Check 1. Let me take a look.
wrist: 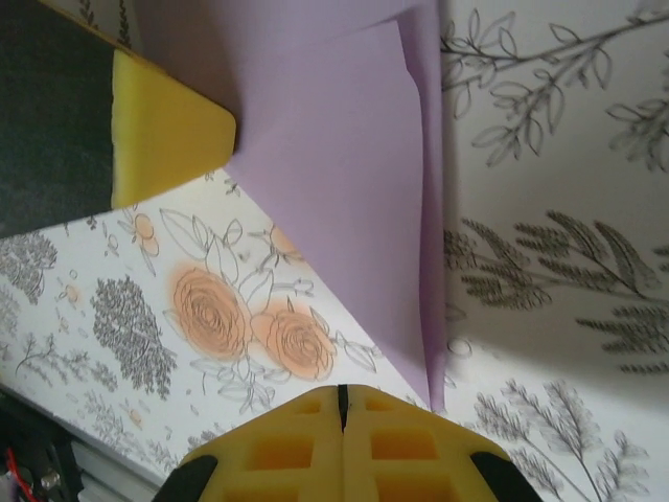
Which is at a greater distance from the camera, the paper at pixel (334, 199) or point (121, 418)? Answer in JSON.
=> {"estimate": "point (121, 418)"}
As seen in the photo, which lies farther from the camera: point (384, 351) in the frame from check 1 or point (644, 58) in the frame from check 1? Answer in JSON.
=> {"estimate": "point (384, 351) in the frame from check 1"}
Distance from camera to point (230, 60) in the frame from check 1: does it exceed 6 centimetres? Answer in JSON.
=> {"estimate": true}
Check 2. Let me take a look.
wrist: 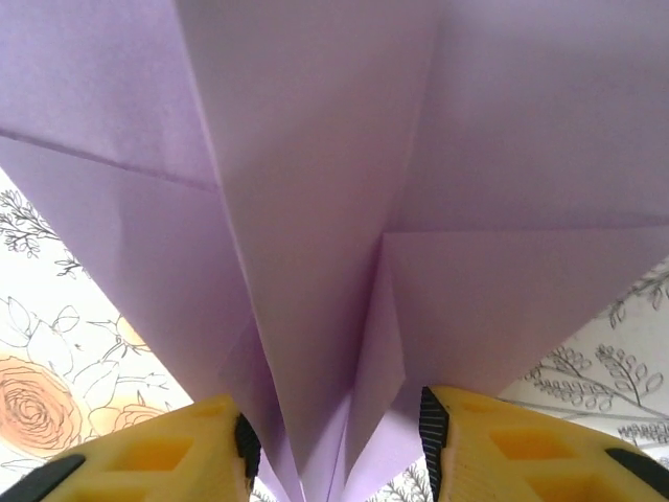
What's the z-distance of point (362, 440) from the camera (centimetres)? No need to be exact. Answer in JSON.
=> {"estimate_cm": 9}
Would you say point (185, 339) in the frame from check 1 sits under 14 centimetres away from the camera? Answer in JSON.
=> {"estimate": false}
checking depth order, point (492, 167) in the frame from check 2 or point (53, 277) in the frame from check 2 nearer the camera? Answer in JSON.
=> {"estimate": "point (492, 167) in the frame from check 2"}
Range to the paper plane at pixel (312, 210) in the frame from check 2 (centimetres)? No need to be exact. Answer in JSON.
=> {"estimate_cm": 7}
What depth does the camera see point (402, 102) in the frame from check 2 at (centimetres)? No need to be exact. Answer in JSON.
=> {"estimate_cm": 8}
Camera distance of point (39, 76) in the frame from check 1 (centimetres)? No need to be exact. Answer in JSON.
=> {"estimate_cm": 8}
